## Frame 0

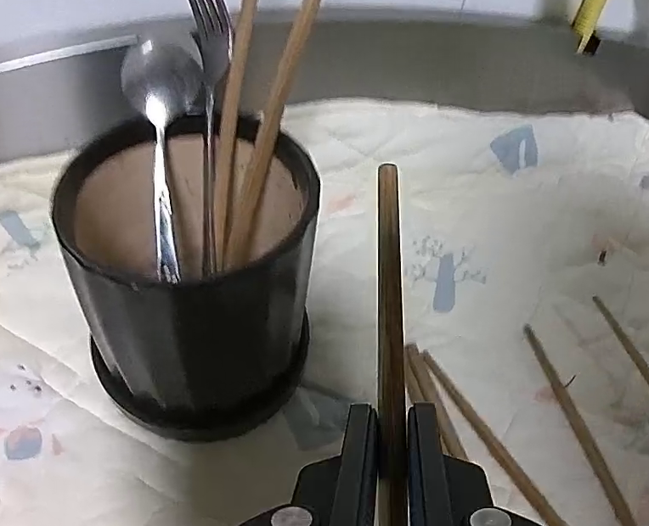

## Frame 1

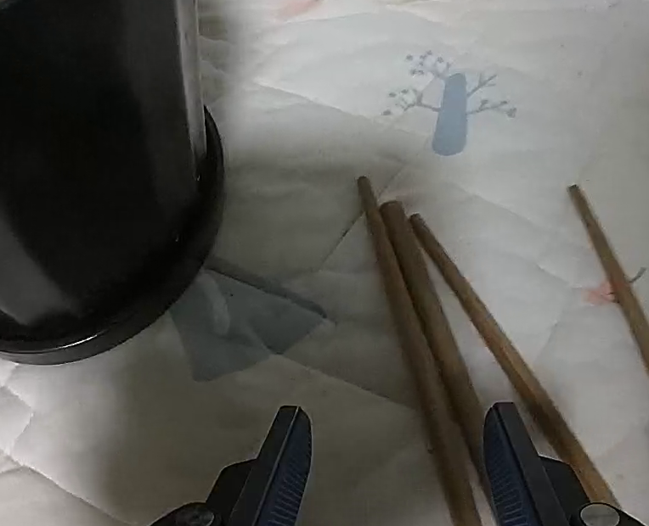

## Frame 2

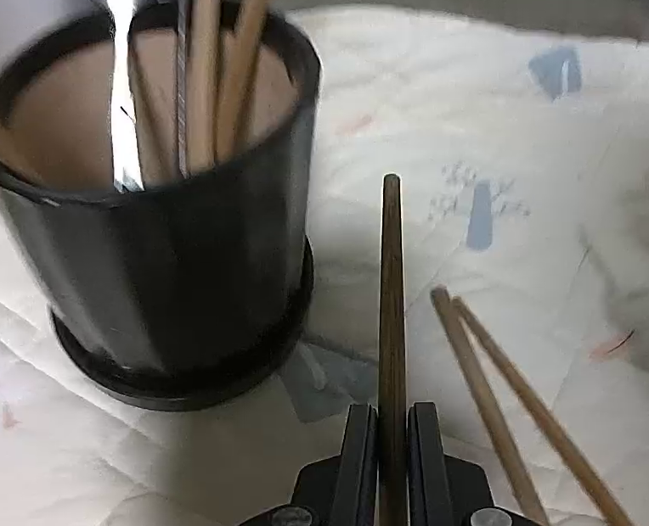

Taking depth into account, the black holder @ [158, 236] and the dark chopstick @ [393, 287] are 0.066 m apart.
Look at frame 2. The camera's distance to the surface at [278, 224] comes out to 0.149 m.
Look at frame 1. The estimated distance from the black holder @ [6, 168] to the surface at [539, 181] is 0.179 m.
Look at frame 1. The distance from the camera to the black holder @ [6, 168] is 0.080 m.
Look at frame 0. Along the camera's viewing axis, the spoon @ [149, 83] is 0.220 m out.
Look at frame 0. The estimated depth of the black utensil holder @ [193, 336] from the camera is 0.178 m.
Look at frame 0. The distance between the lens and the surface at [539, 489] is 0.231 m.
